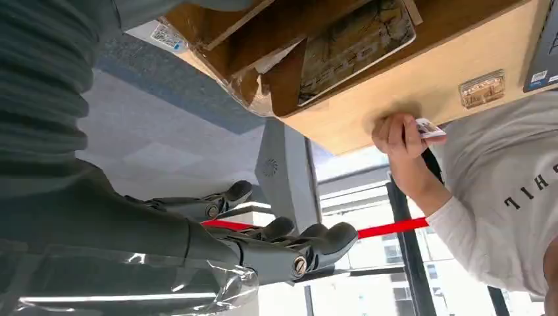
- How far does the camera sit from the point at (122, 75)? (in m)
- 1.45 m.
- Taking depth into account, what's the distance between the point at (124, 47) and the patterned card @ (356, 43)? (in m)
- 1.45 m.
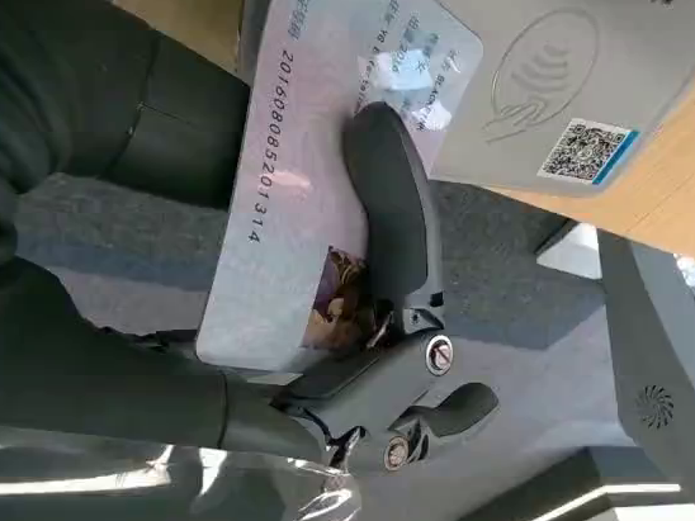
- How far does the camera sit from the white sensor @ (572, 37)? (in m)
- 0.13 m.
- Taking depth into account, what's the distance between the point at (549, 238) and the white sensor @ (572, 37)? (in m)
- 1.38 m.
